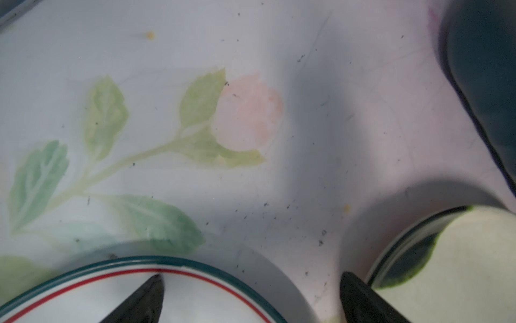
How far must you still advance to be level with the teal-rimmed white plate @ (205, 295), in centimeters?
0.5 cm.
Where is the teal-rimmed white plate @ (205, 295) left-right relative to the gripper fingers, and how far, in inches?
Left 1.0 in.
